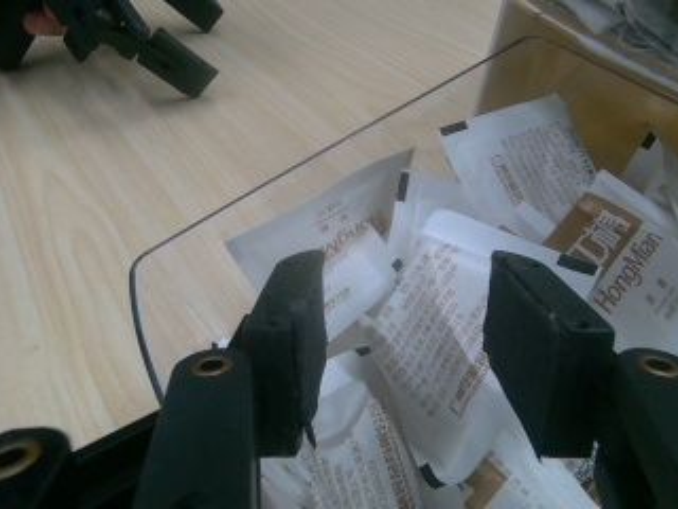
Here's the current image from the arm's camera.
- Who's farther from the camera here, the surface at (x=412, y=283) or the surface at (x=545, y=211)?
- The surface at (x=545, y=211)
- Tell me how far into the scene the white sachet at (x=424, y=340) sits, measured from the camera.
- Approximately 11.4 cm
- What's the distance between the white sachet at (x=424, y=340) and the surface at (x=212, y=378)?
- Approximately 6.2 cm
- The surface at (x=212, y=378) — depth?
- Approximately 6.6 cm
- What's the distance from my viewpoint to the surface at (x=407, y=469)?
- Approximately 10.5 cm
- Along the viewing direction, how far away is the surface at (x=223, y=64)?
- Approximately 31.7 cm
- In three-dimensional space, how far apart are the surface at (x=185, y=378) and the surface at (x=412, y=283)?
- Approximately 7.1 cm
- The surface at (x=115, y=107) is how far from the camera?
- Approximately 28.0 cm
